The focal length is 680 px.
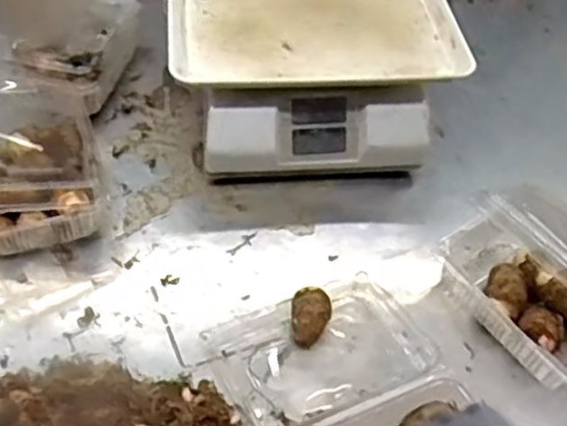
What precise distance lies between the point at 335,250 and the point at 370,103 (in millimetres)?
153

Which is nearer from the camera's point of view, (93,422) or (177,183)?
(93,422)

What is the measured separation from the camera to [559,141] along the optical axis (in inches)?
32.71

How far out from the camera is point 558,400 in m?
0.585

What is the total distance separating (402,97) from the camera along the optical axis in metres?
0.685

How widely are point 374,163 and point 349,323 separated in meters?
0.186

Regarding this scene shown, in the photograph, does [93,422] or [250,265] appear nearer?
[93,422]

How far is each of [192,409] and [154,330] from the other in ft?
0.282

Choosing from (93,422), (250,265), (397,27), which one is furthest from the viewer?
(397,27)

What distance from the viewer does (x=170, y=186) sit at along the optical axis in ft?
2.314

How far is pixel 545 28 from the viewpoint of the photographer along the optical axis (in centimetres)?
97.2

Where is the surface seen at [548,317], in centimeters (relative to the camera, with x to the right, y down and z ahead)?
(22.9, 9.0, 59.2)

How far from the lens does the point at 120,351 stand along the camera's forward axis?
1.910ft

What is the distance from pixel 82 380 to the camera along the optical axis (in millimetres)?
535

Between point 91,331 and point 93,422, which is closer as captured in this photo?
point 93,422

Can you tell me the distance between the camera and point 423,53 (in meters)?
0.689

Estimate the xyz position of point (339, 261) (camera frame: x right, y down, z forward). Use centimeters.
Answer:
(5.4, 4.7, 65.8)

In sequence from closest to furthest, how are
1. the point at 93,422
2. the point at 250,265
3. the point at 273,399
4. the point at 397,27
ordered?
the point at 93,422 < the point at 273,399 < the point at 250,265 < the point at 397,27

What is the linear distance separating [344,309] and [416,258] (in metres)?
0.096

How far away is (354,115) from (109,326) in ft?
1.031

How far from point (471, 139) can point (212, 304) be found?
1.240ft

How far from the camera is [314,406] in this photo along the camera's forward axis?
54.7 centimetres

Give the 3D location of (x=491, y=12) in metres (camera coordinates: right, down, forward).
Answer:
(0.303, -0.292, 0.991)
